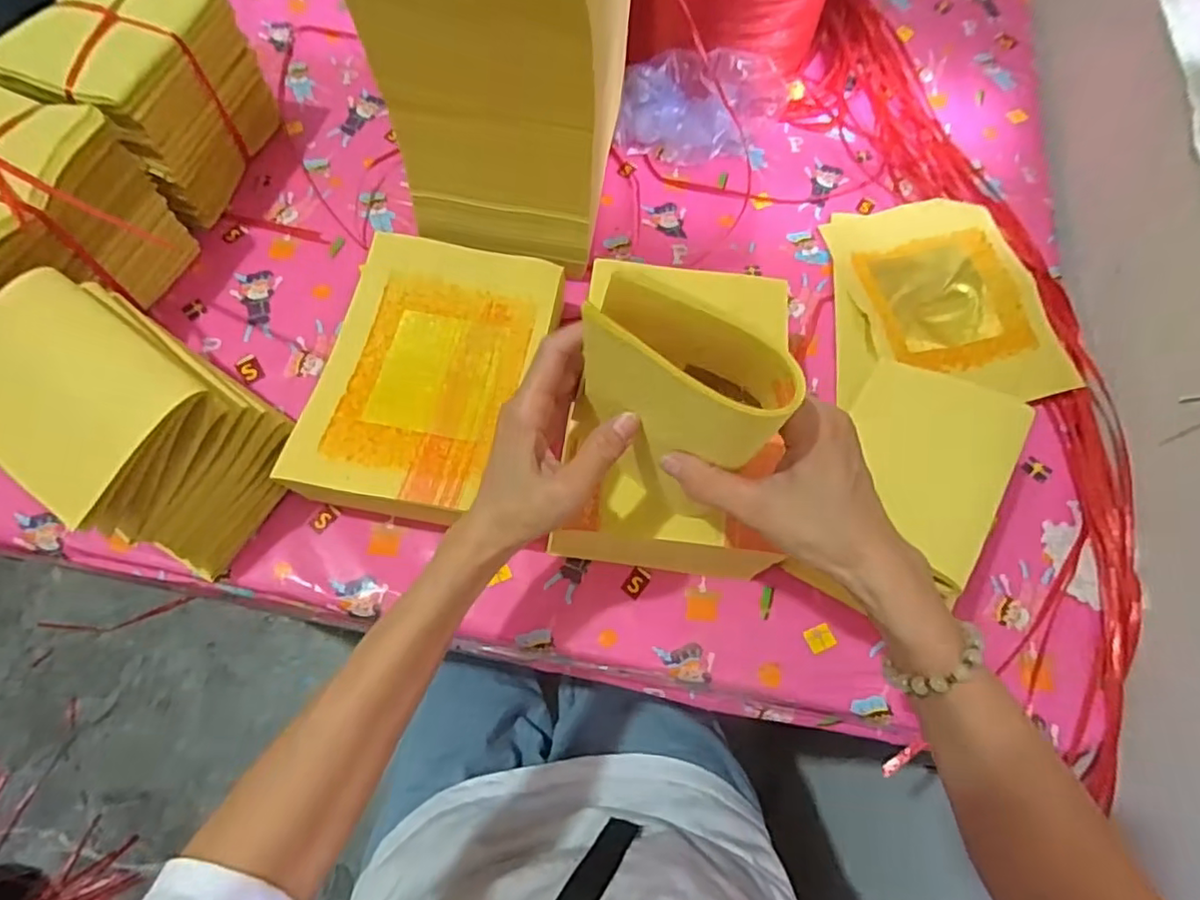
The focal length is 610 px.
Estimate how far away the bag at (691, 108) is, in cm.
64.4
